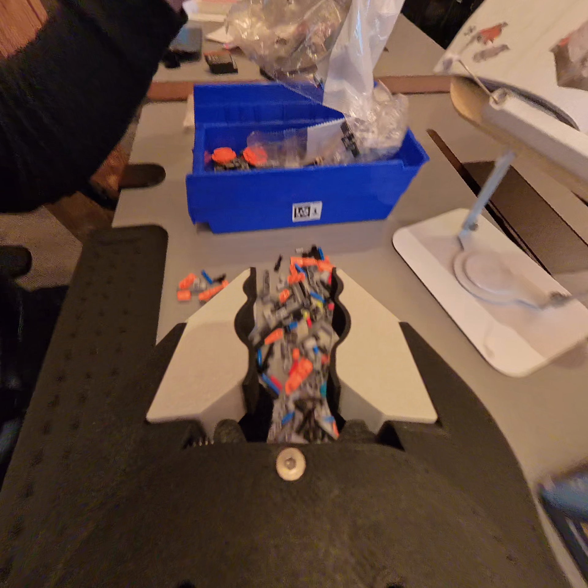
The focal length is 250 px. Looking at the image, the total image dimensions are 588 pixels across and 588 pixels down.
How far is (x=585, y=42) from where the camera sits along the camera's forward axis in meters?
0.174

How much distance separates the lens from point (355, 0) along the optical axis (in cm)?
21.2

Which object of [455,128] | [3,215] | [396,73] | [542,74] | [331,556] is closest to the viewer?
[331,556]

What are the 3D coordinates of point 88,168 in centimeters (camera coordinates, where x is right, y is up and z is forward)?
(-25.8, 15.8, 31.0)

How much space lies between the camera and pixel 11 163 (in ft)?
0.867

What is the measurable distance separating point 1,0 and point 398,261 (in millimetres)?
694

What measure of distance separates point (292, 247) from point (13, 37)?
1.783ft

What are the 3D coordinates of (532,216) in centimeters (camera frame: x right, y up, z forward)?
(38.5, 12.6, 39.9)

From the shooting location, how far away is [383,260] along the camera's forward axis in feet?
1.128

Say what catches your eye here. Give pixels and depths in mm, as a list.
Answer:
- dark sleeve (63, 95): 252 mm

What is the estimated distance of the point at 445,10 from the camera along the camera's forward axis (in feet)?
5.740

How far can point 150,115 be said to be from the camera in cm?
50.4

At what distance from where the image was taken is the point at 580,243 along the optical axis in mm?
372

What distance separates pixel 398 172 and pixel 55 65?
371 millimetres

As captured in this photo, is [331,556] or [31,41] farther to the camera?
[31,41]

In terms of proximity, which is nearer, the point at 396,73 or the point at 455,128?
the point at 455,128

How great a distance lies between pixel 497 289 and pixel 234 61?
663mm

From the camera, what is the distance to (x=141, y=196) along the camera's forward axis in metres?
0.389
